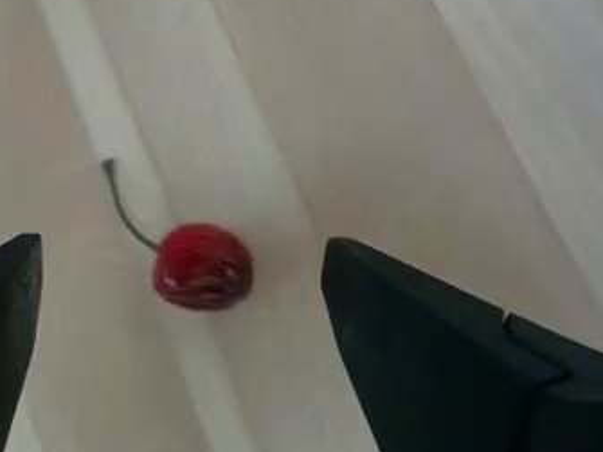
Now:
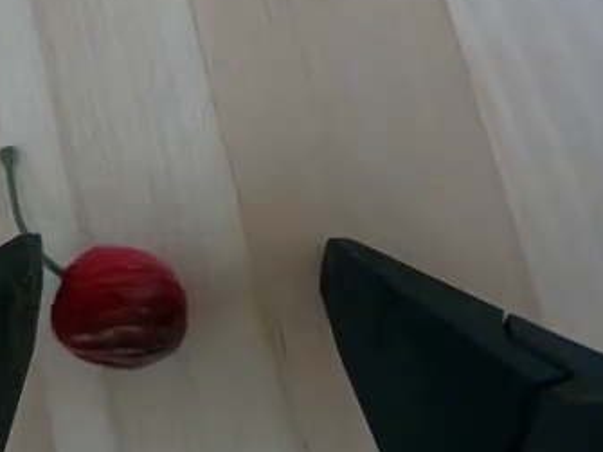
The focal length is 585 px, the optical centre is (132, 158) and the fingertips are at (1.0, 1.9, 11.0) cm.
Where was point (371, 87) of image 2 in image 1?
[380, 72]
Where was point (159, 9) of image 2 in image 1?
[204, 43]
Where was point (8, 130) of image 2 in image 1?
[104, 147]
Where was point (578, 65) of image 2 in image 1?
[550, 21]
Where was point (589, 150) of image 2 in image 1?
[574, 89]
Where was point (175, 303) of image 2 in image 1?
[244, 260]
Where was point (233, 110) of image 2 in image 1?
[275, 110]
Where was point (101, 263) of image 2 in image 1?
[185, 236]
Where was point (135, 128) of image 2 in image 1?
[201, 132]
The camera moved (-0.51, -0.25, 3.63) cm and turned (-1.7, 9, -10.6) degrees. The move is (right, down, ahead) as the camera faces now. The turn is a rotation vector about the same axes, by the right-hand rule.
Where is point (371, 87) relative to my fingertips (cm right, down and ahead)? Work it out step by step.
Match in image 1: (380, 72)
Lens distortion: small
With the camera's turn undone = (380, 72) rotated by (1.7, -9, 10.6) degrees = (291, 96)
Parallax in x = 291 - 371 = -80 px
Pixels from centre = 291 - 132 = 159 px
Depth = (focal length * move right - pixels from centre * move ahead) / parallax = (585 * (-0.51) - 159 * 3.63) / (-80) = (-298.35 - 577.17) / (-80) = -875.52 / (-80) = 10.9 cm
Right of the camera = (x - centre x) * depth / focal length = (371 - 132) * 10.9 / 585 = 4.5 cm
Down from the camera = (y - centre y) * depth / focal length = (87 - 158) * 10.9 / 585 = -1.3 cm
Offset = (right, down, depth) - fingertips = (4.5, -1.3, 10.9) - (1.0, 1.9, 11.0) = (3.5, -3.2, -0.1) cm
Between the fingers? no
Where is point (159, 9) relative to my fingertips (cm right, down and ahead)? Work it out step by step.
Match in image 1: (204, 43)
Lens distortion: small
With the camera's turn undone = (204, 43) rotated by (1.7, -9, 10.6) degrees = (134, 33)
Parallax in x = 134 - 159 = -25 px
Pixels from centre = 134 - 132 = 2 px
Depth = (focal length * move right - pixels from centre * move ahead) / parallax = (585 * (-0.51) - 2 * 3.63) / (-25) = (-298.35 - 7.26) / (-25) = -305.61 / (-25) = 12.2 cm
Right of the camera = (x - centre x) * depth / focal length = (159 - 132) * 12.2 / 585 = 0.6 cm
Down from the camera = (y - centre y) * depth / focal length = (9 - 158) * 12.2 / 585 = -3.1 cm
Offset = (right, down, depth) - fingertips = (0.6, -3.1, 12.2) - (1.0, 1.9, 11.0) = (-0.4, -5.0, 1.2) cm
Between the fingers? no
